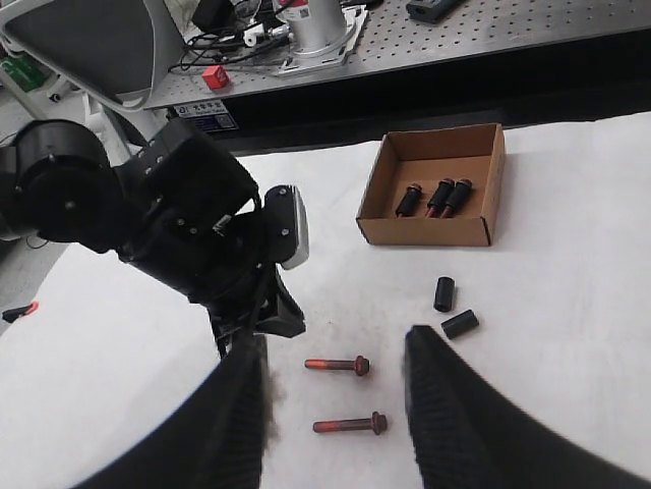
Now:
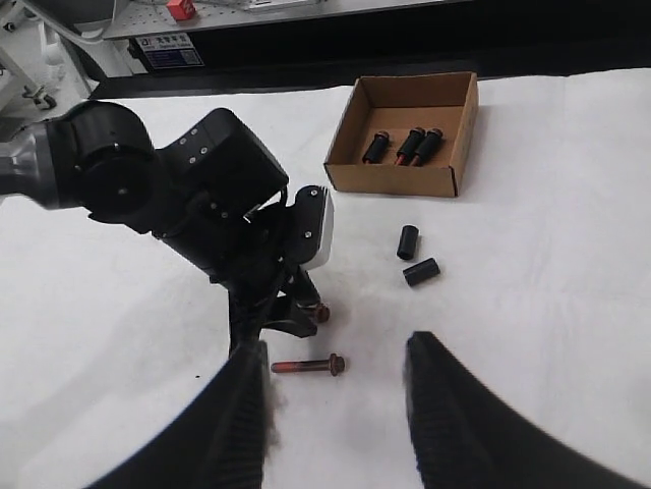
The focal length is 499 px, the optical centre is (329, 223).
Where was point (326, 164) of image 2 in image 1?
[358, 219]
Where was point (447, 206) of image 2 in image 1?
[481, 255]
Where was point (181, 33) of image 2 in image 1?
[216, 100]
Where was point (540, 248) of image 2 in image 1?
[581, 295]
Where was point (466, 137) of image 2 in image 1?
[496, 186]
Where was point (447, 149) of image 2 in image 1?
[477, 198]
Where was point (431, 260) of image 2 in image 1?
[470, 311]
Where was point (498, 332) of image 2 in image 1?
[544, 385]
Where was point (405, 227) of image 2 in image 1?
[440, 279]
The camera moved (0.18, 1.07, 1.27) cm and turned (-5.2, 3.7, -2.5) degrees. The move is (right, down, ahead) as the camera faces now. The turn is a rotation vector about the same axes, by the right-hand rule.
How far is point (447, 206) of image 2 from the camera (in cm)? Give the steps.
In image 1: (481, 255)
Lens distortion: small
With the camera's turn undone = (481, 255) rotated by (5.2, -3.7, 2.5) degrees = (446, 215)
Disparity in y = 215 - 206 = 9 px, too small to triangulate
Estimated depth ~ 54.6 cm
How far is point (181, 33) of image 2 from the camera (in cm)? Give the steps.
In image 1: (216, 100)
Lens distortion: small
With the camera's turn undone = (216, 100) rotated by (5.2, -3.7, 2.5) degrees = (185, 42)
Disparity in y = 42 - 33 = 9 px, too small to triangulate
Estimated depth ~ 87.0 cm
